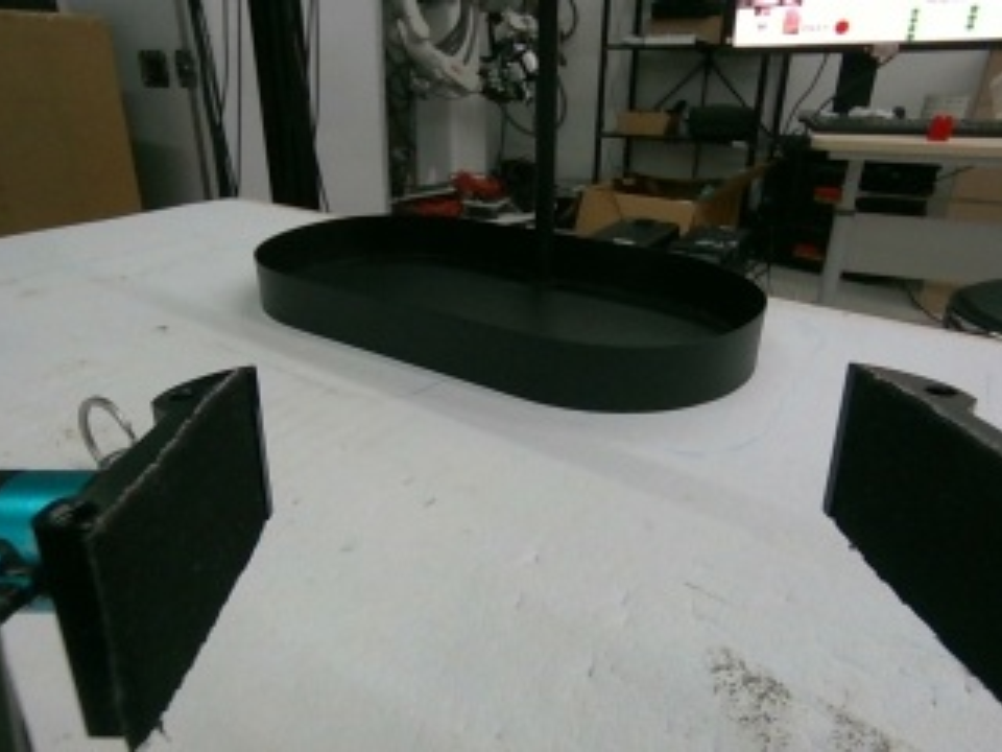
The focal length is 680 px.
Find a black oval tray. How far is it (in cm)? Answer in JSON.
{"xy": [612, 327], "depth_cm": 36.1}
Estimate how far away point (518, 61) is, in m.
2.94
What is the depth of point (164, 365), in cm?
32.4
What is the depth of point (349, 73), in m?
2.23
